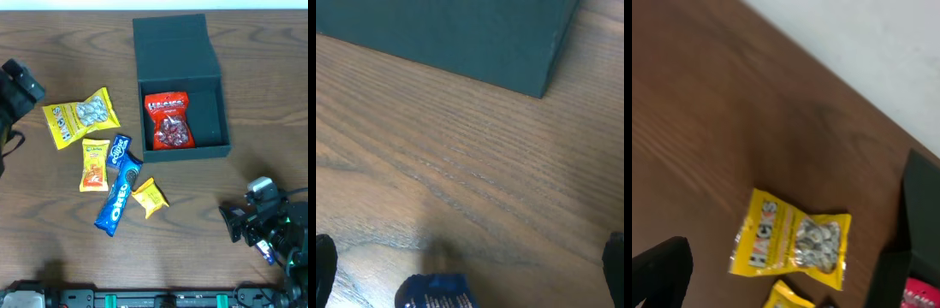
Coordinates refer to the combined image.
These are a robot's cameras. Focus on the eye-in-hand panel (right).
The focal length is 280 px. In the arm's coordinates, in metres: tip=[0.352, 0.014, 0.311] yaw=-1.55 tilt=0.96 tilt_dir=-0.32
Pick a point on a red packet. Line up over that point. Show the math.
Red packet: pixel (918, 296)
Going straight down, the gripper lands at: (710, 271)
Error right in the picture ≈ 0.302 m
Error up in the picture ≈ -0.032 m
Picture right, in the arm's axes = (cos(yaw), sin(yaw)) = (cos(-1.55), sin(-1.55)) = (0.021, -1.000)
Picture up, in the arm's axes = (-sin(yaw), cos(yaw)) = (1.000, 0.021)
Move = error right · picture right + error up · picture up = 0.302 · (0.021, -1.000) + (-0.032) · (1.000, 0.021) = (-0.026, -0.303) m
Target = tip + move = (0.352, 0.014) + (-0.026, -0.303) = (0.326, -0.289) m
Length of the move = √((-0.026)² + (-0.303)²) = 0.304 m
Already lined up (within 0.02 m)? 0.304 ≥ 0.02, so no
